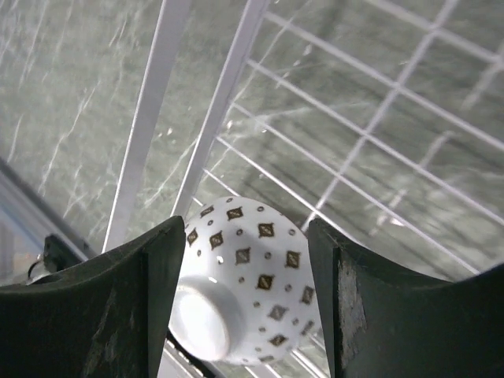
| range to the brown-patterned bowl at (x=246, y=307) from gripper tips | 48 millimeters |
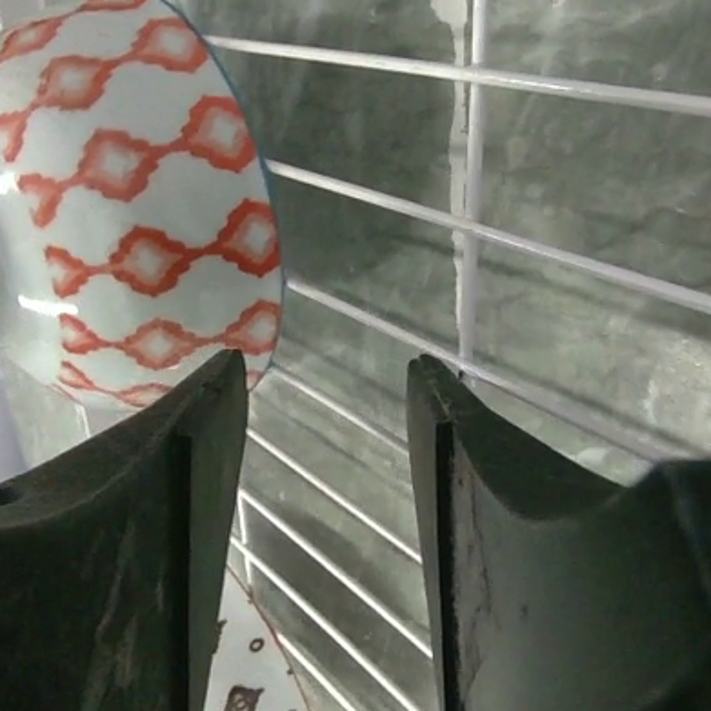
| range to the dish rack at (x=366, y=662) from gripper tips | 194 millimeters |
